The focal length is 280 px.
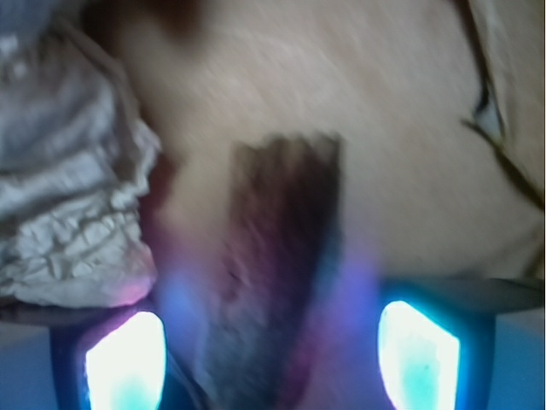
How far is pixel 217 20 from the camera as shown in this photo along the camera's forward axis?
0.168 feet

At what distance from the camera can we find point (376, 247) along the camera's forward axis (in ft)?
0.191

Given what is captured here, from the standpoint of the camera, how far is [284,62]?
5.3 cm

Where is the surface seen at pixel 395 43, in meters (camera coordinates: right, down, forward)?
(0.027, -0.033, 0.054)

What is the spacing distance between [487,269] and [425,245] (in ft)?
0.058

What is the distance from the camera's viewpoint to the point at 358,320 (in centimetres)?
6.1

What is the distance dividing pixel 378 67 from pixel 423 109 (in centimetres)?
1.3

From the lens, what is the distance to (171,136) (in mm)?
53

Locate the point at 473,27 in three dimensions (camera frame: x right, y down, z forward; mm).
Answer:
(46, -39, 54)

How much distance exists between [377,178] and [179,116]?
0.041 m

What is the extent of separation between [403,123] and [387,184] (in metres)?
0.013

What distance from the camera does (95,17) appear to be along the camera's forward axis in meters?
0.051

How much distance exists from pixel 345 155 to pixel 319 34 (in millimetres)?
24

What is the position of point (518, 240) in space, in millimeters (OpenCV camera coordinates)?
(60, 7, 60)

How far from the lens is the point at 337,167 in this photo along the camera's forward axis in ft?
0.183

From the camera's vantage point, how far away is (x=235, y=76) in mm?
52

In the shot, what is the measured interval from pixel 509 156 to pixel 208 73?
0.066 m

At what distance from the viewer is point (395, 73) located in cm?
5.4
